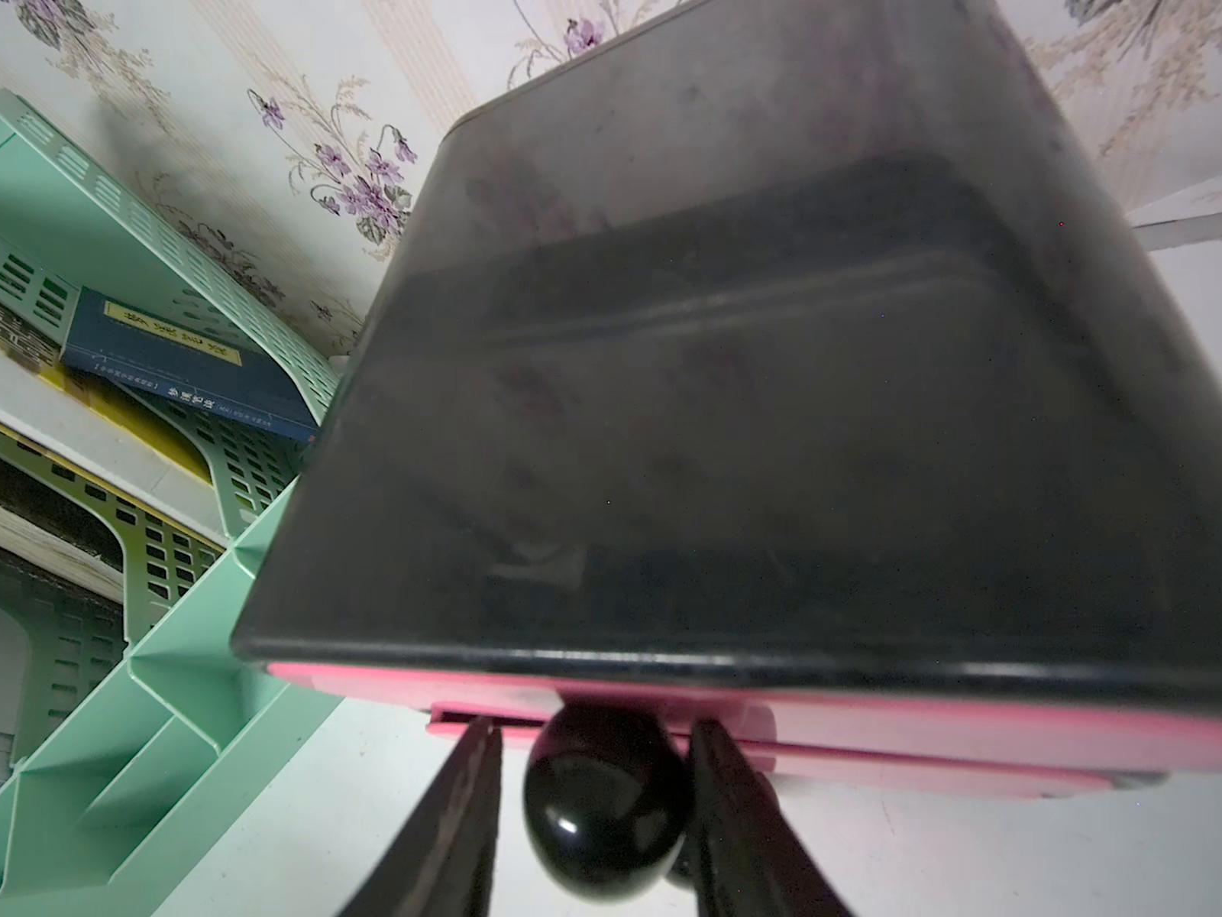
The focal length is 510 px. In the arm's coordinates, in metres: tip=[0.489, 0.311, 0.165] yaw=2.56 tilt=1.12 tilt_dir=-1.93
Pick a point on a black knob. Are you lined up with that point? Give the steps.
Black knob: at (606, 785)
Spot straight below the gripper: (585, 749)
Error right in the picture ≈ 0.010 m
Error up in the picture ≈ -0.006 m
Picture right, in the arm's axes = (cos(yaw), sin(yaw)) = (cos(2.56), sin(2.56)) = (-0.836, 0.549)
Picture up, in the arm's axes = (-sin(yaw), cos(yaw)) = (-0.549, -0.836)
Move = error right * picture right + error up * picture up = 0.010 * (-0.836, 0.549) + (-0.006) * (-0.549, -0.836) = (-0.005, 0.011) m
Target = tip + move = (0.489, 0.311) + (-0.005, 0.011) = (0.484, 0.322) m
Length of the move = sqrt((-0.005)^2 + 0.011^2) = 0.012 m
Lined up (within 0.02 m)? 0.012 < 0.02, so yes
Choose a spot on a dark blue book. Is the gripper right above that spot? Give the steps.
Dark blue book: at (123, 345)
Spot straight below the gripper: (585, 749)
Error right in the picture ≈ -0.339 m
Error up in the picture ≈ 0.238 m
Picture right, in the arm's axes = (cos(yaw), sin(yaw)) = (cos(2.56), sin(2.56)) = (-0.836, 0.549)
Picture up, in the arm's axes = (-sin(yaw), cos(yaw)) = (-0.549, -0.836)
Move = error right * picture right + error up * picture up = -0.339 * (-0.836, 0.549) + 0.238 * (-0.549, -0.836) = (0.153, -0.385) m
Target = tip + move = (0.489, 0.311) + (0.153, -0.385) = (0.642, -0.074) m
Length of the move = sqrt(0.153^2 + (-0.385)^2) = 0.414 m
Lined up (within 0.02 m)? 0.414 >= 0.02, so no
